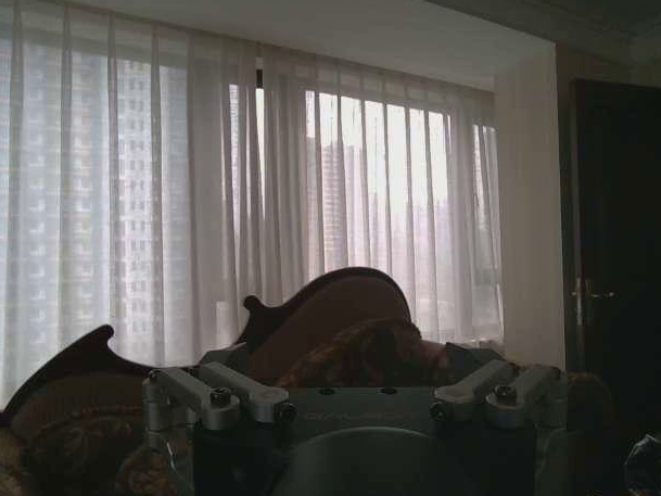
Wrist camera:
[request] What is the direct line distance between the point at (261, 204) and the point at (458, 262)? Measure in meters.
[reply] about 1.468 meters
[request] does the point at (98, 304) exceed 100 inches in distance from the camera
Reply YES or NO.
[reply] NO
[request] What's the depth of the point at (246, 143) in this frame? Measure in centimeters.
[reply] about 232.0 centimeters
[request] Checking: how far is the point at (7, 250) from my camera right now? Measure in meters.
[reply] about 1.800 meters
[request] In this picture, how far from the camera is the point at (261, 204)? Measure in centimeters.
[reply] about 234.6 centimeters
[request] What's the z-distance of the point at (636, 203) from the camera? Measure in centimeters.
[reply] about 214.5 centimeters
